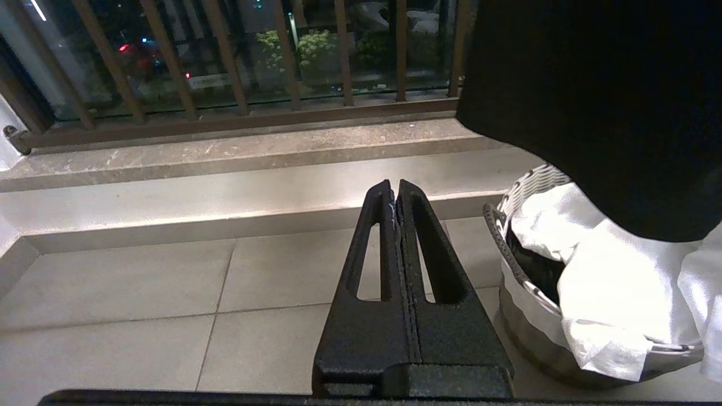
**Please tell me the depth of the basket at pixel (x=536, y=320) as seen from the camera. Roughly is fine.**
From the viewpoint of this photo, the basket at pixel (x=536, y=320) is 53 cm away.

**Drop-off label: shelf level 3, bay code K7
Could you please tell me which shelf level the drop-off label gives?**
Shelf level 3.

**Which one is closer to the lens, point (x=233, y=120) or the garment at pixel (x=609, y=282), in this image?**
In the comparison between point (x=233, y=120) and the garment at pixel (x=609, y=282), the closer to the camera is the garment at pixel (x=609, y=282).

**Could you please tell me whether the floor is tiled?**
Yes, it is.

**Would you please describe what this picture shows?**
A black two-fingered gripper points toward a tiled floor near a barred window at night, with a basket of white cloth and a hanging black cloth on the right.

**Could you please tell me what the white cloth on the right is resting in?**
The white cloth is in a round basket.

